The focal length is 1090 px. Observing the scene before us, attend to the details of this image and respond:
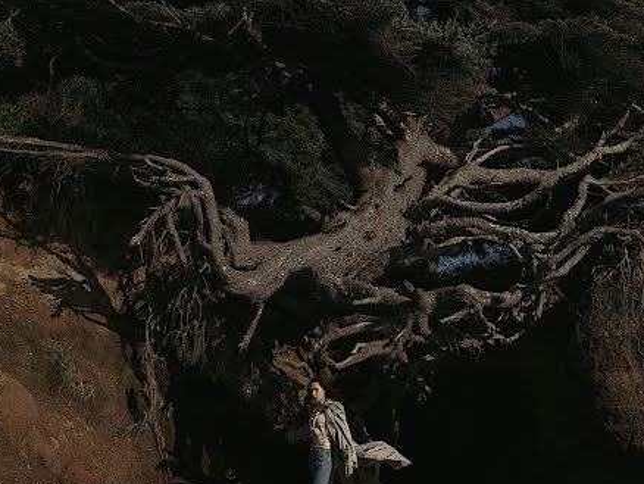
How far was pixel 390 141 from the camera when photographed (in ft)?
48.1

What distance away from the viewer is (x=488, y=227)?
43.3 ft

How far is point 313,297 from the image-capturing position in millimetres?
13065

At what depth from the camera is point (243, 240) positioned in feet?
43.8

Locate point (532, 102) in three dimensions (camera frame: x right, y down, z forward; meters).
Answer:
(2.96, -1.96, 15.13)

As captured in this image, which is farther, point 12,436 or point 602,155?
point 602,155

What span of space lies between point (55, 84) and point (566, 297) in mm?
7622

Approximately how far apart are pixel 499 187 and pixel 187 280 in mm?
4768

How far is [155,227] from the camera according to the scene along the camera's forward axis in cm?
1323

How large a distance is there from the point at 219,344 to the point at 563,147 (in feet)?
18.0

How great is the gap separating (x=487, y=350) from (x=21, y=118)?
23.2 ft

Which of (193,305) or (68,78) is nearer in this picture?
(193,305)

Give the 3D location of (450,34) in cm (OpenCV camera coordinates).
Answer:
(152, -244, 1268)

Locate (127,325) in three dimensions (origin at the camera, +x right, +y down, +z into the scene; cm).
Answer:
(-247, 106, 1392)

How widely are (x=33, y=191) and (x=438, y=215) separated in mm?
5227

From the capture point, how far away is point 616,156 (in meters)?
15.2

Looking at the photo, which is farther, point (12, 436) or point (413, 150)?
point (413, 150)

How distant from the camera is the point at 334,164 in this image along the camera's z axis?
19.0 m

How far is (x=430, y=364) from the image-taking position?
43.6 ft

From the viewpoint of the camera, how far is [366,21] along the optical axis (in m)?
12.2

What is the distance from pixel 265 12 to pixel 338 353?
4406 mm
